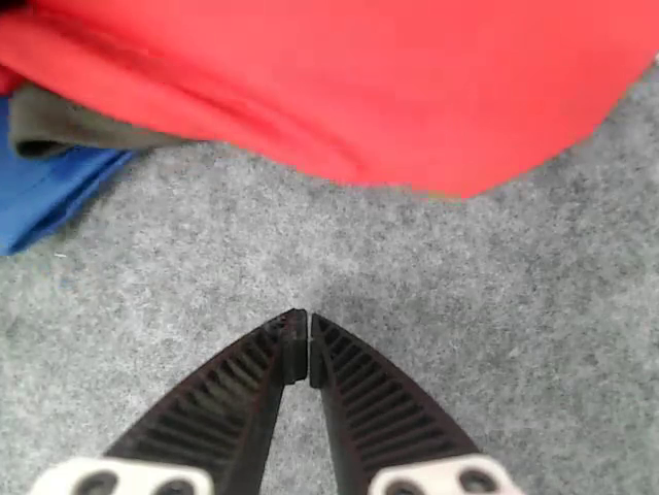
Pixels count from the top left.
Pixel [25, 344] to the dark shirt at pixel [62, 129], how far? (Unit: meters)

0.065 meters

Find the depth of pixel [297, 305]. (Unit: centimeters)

13.8 centimeters

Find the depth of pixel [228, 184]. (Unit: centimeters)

14.3 centimeters

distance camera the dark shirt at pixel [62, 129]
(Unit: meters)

0.136 meters

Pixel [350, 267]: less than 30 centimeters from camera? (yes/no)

yes

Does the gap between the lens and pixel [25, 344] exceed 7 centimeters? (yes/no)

yes

